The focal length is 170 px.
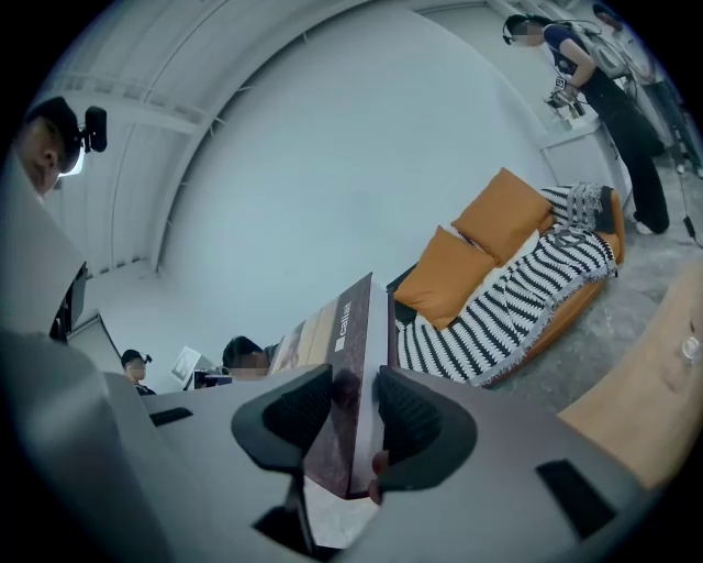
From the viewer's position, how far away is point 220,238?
1.265m

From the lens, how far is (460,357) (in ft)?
1.939

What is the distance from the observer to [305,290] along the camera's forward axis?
4.145 ft

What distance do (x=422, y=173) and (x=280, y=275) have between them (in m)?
1.257

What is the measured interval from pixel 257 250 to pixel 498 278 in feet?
5.437

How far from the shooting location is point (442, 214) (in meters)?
0.934

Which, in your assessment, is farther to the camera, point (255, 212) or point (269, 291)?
point (269, 291)

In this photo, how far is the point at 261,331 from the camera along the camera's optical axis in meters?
1.506

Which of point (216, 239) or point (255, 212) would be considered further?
point (216, 239)

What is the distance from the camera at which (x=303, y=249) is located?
1161mm

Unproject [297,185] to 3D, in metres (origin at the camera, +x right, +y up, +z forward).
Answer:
(-0.409, 0.697, 1.020)

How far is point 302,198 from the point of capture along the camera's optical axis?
1.046 metres

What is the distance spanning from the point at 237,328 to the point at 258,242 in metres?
1.041

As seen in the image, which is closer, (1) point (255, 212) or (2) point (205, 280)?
(1) point (255, 212)

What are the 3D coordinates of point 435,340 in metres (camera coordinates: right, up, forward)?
(0.413, -0.288, 0.779)

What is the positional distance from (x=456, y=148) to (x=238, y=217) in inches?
67.09

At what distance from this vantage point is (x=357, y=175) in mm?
944
